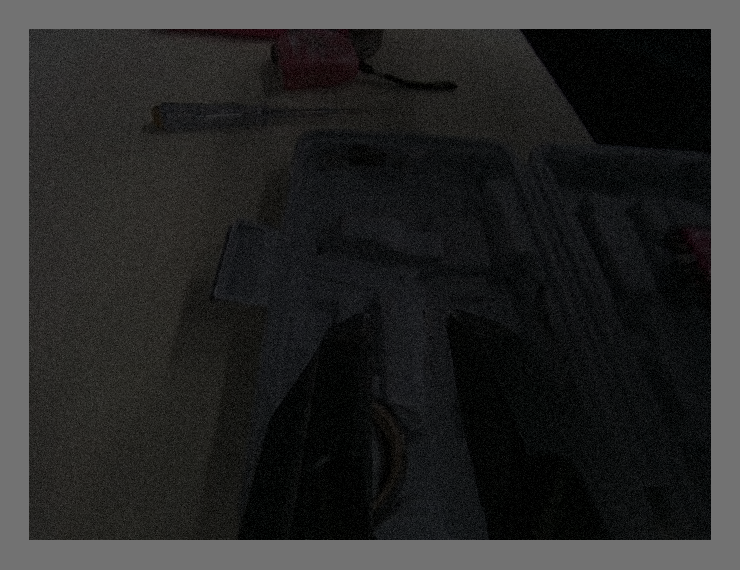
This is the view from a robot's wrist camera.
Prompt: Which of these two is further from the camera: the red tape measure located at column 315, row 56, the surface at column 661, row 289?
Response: red tape measure located at column 315, row 56

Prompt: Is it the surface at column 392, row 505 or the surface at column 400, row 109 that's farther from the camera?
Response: surface at column 400, row 109

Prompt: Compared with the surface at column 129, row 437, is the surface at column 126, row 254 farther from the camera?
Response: yes

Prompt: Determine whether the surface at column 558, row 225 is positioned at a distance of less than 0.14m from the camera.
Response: no

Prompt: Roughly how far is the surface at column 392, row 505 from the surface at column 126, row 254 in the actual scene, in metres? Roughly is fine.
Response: 0.16

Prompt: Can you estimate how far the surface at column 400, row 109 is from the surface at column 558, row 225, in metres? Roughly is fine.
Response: 0.14

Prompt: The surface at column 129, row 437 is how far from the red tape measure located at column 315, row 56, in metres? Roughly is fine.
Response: 0.27

